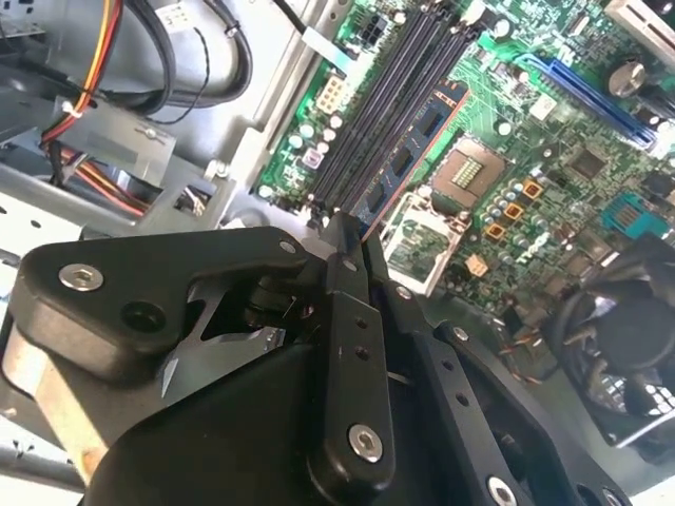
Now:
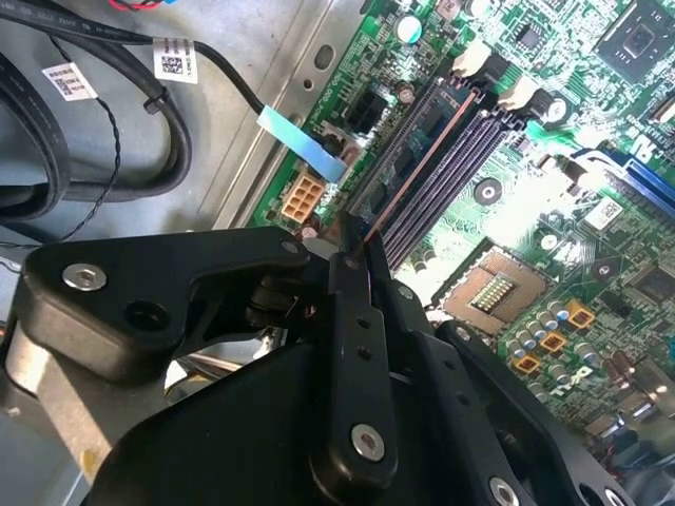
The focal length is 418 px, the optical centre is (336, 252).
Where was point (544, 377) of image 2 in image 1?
[511, 247]
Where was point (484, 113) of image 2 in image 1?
[452, 30]
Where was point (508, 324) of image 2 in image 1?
[480, 198]
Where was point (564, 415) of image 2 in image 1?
[528, 281]
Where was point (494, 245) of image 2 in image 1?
[465, 132]
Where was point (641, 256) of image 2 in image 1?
[574, 141]
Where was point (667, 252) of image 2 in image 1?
[591, 137]
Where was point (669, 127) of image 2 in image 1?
[582, 38]
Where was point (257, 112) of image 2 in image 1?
[301, 32]
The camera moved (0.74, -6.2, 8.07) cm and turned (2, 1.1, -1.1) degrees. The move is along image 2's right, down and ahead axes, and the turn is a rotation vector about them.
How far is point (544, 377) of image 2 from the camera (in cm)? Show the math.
In image 1: (511, 247)
Lens distortion: small
With the camera's turn undone = (511, 247) rotated by (-2, -1.1, 1.1) degrees = (502, 265)
Disparity in y = 265 - 377 = -112 px
Pixels from centre = 265 - 252 = 13 px
Depth = (focal length × move down - pixels from centre × move ahead) / disparity = (418 × (-6.2) - 13 × 8.07) / (-112) = (-2591.6 - 104.91) / (-112) = -2696.51 / (-112) = 24.1 cm
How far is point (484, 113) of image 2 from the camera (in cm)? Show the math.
In image 1: (452, 30)
Lens distortion: small
With the camera's turn undone = (452, 30) rotated by (-2, -1.1, 1.1) degrees = (445, 52)
Disparity in y = 52 - 113 = -61 px
Pixels from centre = 52 - 252 = -200 px
Depth = (focal length × move down - pixels from centre × move ahead) / disparity = (418 × (-6.2) - (-200) × 8.07) / (-61) = (-2591.6 - (-1614)) / (-61) = -977.6 / (-61) = 16.0 cm
